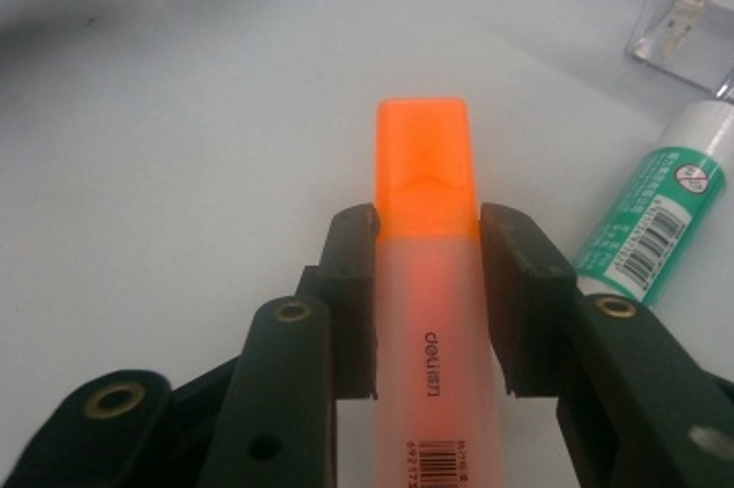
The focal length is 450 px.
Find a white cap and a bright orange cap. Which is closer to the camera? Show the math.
White cap: at (710, 127), depth ≈ 13.8 cm
Bright orange cap: at (424, 178), depth ≈ 10.4 cm
Depths: 10.4 < 13.8
Closer to the camera: bright orange cap
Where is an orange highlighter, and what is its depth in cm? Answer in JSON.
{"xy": [436, 417], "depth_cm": 8.6}
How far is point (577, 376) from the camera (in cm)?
7.2
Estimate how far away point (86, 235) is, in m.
0.158
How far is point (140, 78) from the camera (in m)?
0.200
